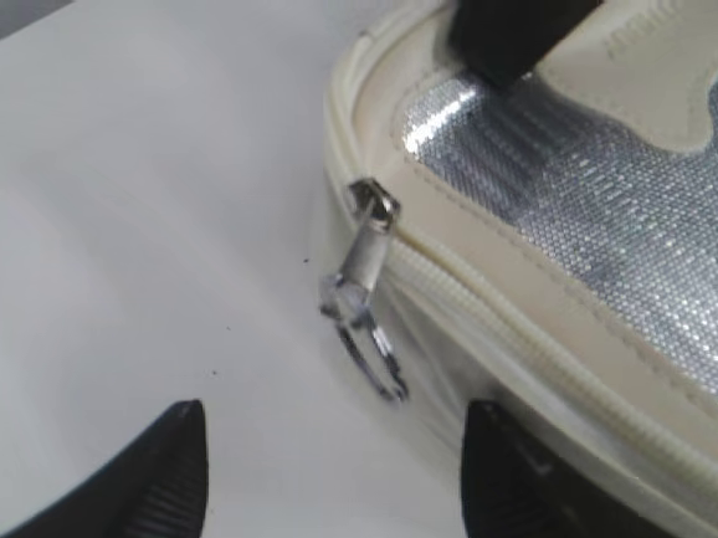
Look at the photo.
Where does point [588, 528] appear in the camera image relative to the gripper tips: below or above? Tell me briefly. Point [588, 528] appears below the gripper tips in the camera image.
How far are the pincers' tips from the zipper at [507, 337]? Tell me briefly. Close to 42 mm.
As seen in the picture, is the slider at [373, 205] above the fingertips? Yes.
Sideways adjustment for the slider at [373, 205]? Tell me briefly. Looks like 7 mm right.
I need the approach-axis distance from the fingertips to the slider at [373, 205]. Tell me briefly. 11 mm forward.
